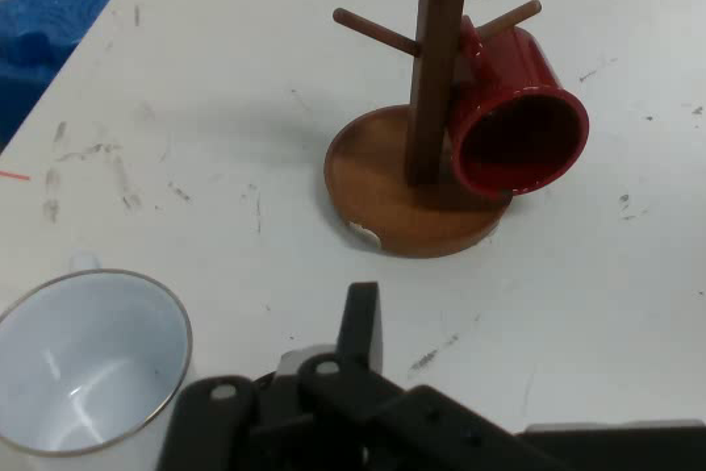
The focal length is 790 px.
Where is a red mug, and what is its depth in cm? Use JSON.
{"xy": [518, 129], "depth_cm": 61.3}
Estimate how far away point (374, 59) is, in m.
0.725
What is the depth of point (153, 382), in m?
0.508
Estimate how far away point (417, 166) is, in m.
0.594
